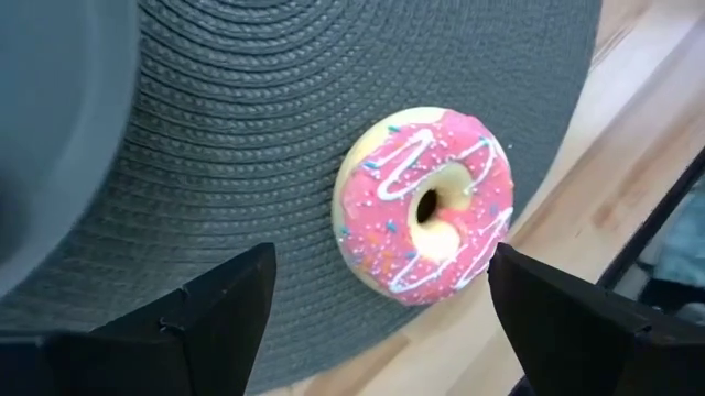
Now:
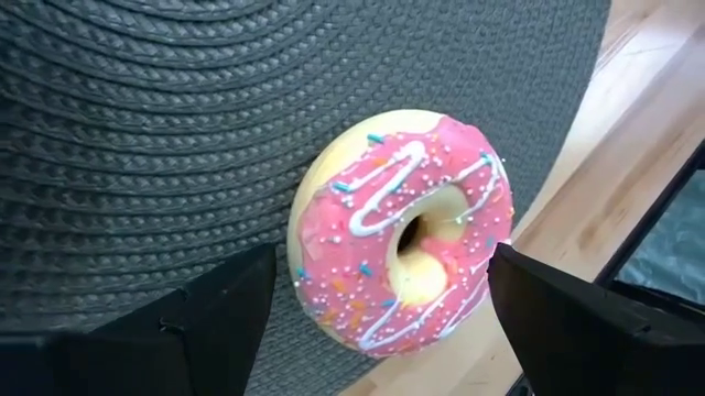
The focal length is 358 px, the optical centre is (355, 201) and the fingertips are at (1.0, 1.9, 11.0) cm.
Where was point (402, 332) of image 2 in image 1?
[424, 280]
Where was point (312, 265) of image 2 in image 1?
[351, 223]
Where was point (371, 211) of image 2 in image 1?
[394, 182]
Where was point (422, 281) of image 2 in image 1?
[438, 240]
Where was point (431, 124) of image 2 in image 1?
[437, 116]
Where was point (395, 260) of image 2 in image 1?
[415, 222]
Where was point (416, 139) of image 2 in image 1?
[426, 127]
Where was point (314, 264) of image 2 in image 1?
[353, 222]
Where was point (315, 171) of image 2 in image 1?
[351, 155]
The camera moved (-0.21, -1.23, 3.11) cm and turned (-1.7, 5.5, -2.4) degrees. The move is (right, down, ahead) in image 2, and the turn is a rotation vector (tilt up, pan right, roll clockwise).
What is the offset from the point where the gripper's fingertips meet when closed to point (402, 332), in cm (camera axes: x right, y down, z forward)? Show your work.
Same point in image 1: (424, 280)
Lens distortion: small
With the camera's turn undone = (424, 280) rotated by (1.7, -5.5, 2.4) degrees = (386, 270)
Parallax in y = 270 − 332 = -62 px
Pixels from centre = 270 − 201 = 69 px
Depth = (focal length × move down − pixels from centre × move ahead) / parallax = (358 × (-1.23) − 69 × 3.11) / (-62) = (-440.34 − 214.59) / (-62) = -654.93 / (-62) = 10.6 cm
Right of the camera = (x − centre x) × depth / focal length = (402 − 355) × 10.6 / 358 = 1.4 cm
Down from the camera = (y − centre y) × depth / focal length = (332 − 201) × 10.6 / 358 = 3.9 cm
From the fingertips = (right, down, depth) − fingertips = (1.4, 3.9, 10.6) − (1.0, 1.9, 11.0) = (0.4, 2.0, -0.4) cm
Would closing now pinch that exact spot? maybe
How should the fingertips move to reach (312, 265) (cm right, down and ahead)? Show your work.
Same point in image 1: (351, 223)
Lens distortion: small
With the camera's turn undone = (351, 223) rotated by (1.7, -5.5, 2.4) degrees = (316, 212)
Parallax in y = 212 − 265 = -53 px
Pixels from centre = 212 − 201 = 11 px
Depth = (focal length × move down − pixels from centre × move ahead) / parallax = (358 × (-1.23) − 11 × 3.11) / (-53) = (-440.34 − 34.21) / (-53) = -474.55 / (-53) = 9.0 cm
Right of the camera = (x − centre x) × depth / focal length = (312 − 355) × 9.0 / 358 = -1.1 cm
Down from the camera = (y − centre y) × depth / focal length = (265 − 201) × 9.0 / 358 = 1.6 cm
From the fingertips = (right, down, depth) − fingertips = (-1.1, 1.6, 9.0) − (1.0, 1.9, 11.0) = (-2.1, -0.3, -2.0) cm
Would closing now pinch that exact spot? maybe
